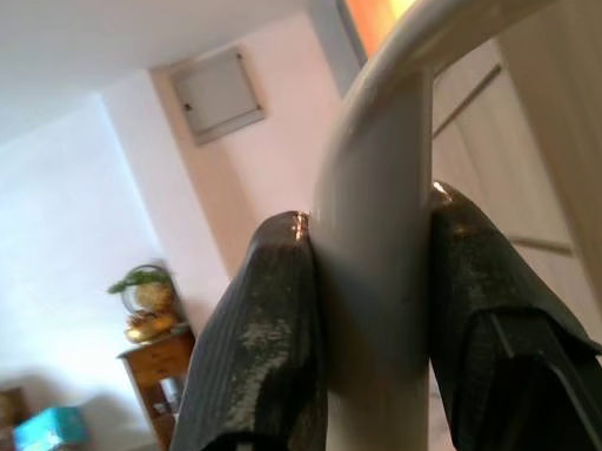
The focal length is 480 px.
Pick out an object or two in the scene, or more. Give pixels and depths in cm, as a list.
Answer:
- dustpan handle (375, 298): 7.3 cm

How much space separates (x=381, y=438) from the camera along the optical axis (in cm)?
8.1

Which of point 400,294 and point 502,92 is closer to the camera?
point 400,294

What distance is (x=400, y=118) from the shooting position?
6.5 centimetres

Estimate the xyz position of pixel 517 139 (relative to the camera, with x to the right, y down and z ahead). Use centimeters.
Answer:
(34.8, -13.8, 75.0)

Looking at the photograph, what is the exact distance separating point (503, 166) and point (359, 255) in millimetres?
909

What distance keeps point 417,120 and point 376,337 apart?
3.4cm

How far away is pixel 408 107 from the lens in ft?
0.213

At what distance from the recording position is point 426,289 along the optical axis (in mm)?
73

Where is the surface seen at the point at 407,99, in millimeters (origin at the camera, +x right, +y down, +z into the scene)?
(14, -17, 64)

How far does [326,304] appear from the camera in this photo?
3.03 inches

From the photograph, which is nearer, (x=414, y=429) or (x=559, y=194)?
(x=414, y=429)

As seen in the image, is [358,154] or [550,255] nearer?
[358,154]

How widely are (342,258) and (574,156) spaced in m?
0.725

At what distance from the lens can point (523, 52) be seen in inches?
26.79

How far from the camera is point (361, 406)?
0.080 metres

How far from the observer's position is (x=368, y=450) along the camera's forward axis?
82mm
